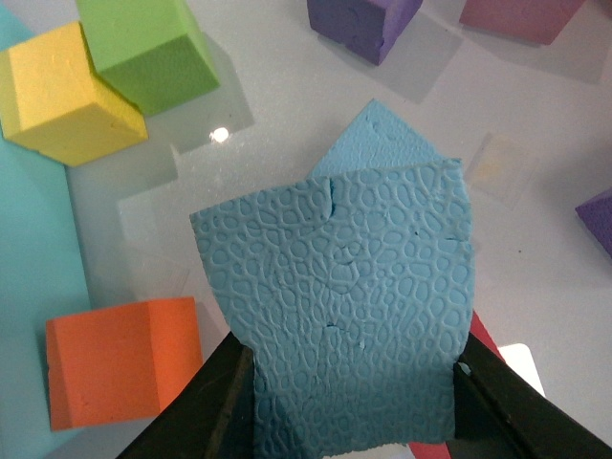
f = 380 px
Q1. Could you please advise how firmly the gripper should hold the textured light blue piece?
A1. Gently, to avoid denting it

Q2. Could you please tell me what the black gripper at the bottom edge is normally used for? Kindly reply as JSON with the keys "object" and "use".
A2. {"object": "black gripper", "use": "grasping and moving objects"}

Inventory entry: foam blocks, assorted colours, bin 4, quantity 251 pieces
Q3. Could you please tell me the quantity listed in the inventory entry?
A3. The listed quantity is 251 pieces.

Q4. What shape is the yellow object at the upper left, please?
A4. Roughly a cube

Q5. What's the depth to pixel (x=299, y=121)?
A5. About 27.2 cm from the camera.

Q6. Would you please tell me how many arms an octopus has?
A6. Eight arms

